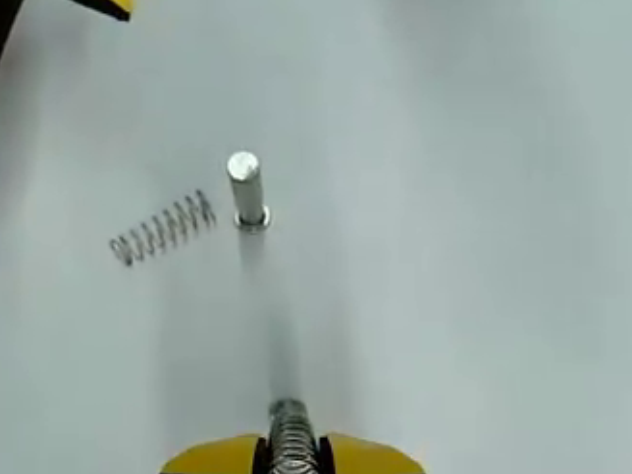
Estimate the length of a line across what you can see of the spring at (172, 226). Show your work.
Actual span ≈ 5.3 cm
Edges: (118, 259), (209, 204)
Apparent span = √((209 − 118)² + (259 − 204)²) = 106 px
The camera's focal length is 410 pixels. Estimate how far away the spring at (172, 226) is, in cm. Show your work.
Distance = focal length × actual span ÷ apparent span = 410 × 5.3 ÷ 106 = 20.5 cm
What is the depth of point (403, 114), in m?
0.211
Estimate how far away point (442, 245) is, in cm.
19.3
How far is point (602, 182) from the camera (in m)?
0.205
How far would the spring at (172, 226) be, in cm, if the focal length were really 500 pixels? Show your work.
Distance = focal length × actual span ÷ apparent span = 500 × 5.3 ÷ 106 = 25.0 cm
